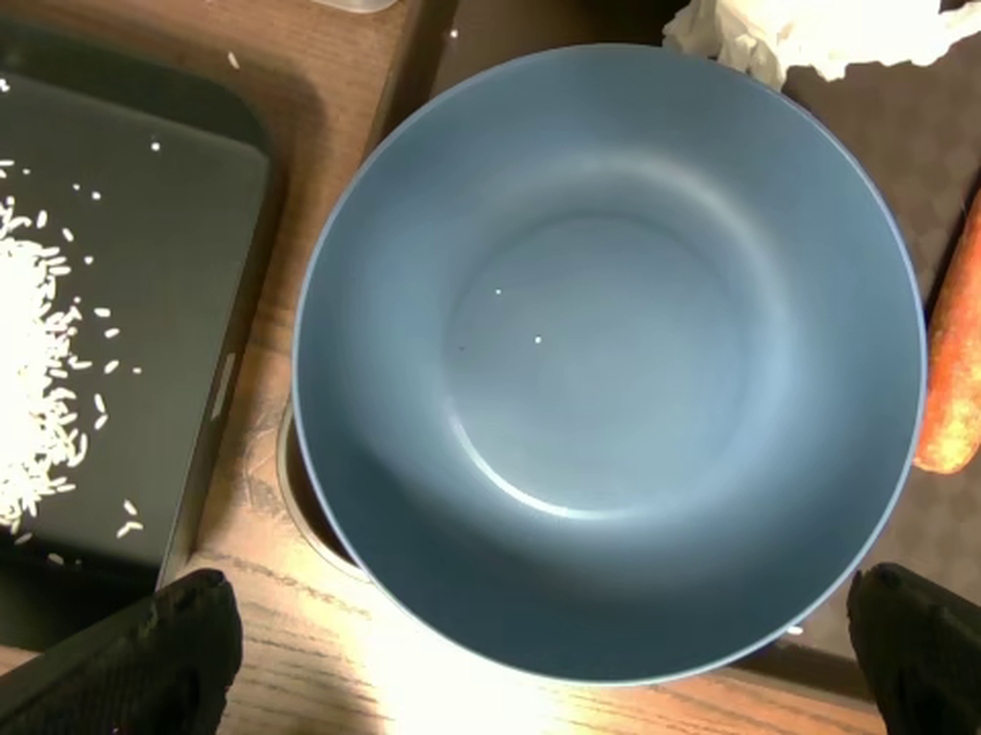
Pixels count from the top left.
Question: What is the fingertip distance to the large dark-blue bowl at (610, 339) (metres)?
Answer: approx. 0.166 metres

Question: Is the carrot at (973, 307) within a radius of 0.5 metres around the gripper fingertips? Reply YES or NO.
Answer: YES

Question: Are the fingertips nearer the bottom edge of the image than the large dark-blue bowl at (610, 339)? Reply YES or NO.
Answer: YES

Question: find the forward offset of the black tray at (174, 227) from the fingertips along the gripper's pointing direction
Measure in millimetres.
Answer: approx. 163 millimetres

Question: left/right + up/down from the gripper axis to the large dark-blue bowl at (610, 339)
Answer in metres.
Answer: right: 0.027 metres; down: 0.029 metres

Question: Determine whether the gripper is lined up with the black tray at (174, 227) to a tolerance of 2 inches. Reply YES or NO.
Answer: NO

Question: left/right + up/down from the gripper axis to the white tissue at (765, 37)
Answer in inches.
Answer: right: 3.2 inches; up: 2.9 inches

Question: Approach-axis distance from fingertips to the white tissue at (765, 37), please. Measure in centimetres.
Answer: approx. 19.2 centimetres

